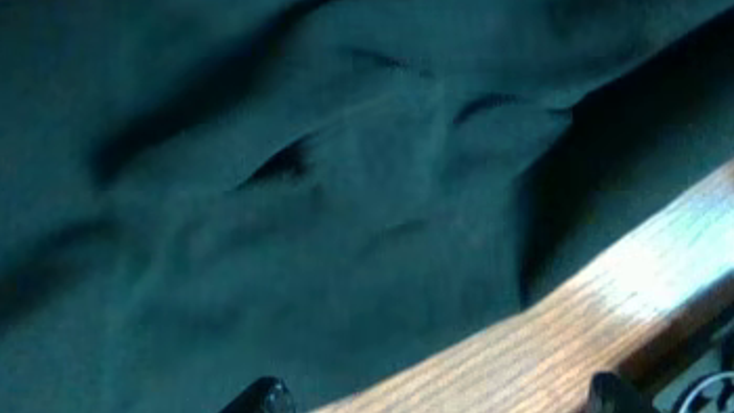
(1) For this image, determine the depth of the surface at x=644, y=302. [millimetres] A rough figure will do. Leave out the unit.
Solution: 420
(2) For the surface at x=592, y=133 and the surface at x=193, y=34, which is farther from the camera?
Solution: surface at x=592, y=133
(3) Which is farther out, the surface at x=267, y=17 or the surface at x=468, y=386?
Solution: surface at x=468, y=386
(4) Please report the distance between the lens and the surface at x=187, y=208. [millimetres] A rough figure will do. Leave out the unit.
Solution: 268
